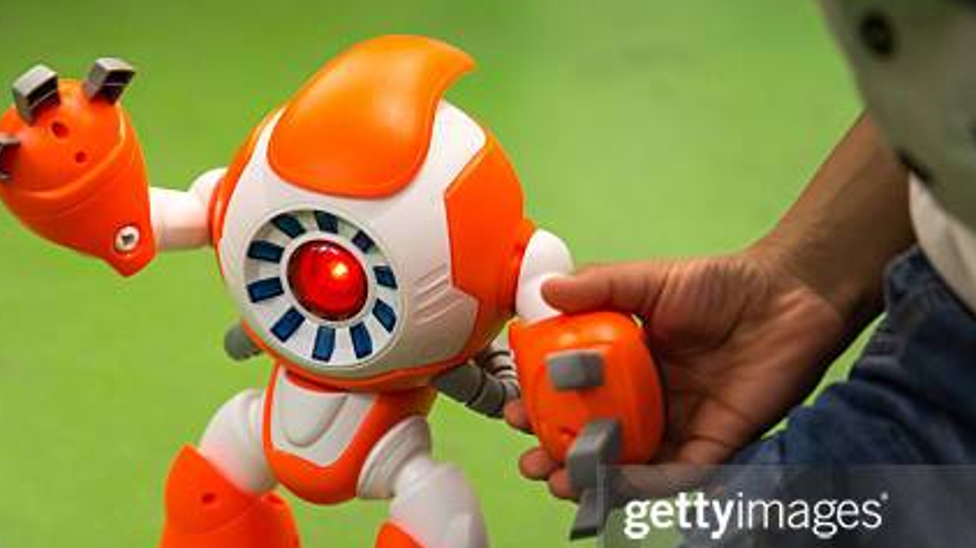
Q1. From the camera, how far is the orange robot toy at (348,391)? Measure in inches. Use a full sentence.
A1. The z-distance from the camera to the orange robot toy at (348,391) is 60.5in.

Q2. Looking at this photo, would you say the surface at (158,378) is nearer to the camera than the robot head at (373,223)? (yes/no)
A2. No.

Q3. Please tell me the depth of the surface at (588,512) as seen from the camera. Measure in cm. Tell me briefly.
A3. The camera is separated from the surface at (588,512) by 144.0cm.

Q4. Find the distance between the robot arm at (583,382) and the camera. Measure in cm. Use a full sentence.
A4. The estimated depth of the robot arm at (583,382) from the camera is 144.0cm.

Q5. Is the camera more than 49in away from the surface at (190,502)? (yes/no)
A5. Yes.

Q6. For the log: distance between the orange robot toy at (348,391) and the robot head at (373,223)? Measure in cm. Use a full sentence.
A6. The Euclidean distance from the orange robot toy at (348,391) to the robot head at (373,223) measures 10.4cm.

